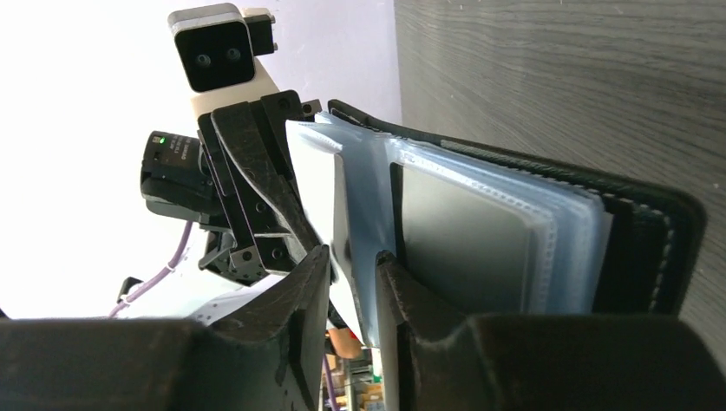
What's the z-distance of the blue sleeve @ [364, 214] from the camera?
13.0 centimeters.

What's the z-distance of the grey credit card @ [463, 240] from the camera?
9.1 centimeters.

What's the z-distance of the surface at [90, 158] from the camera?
64.1 centimeters.

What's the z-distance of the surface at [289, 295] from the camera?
9.3 centimeters.

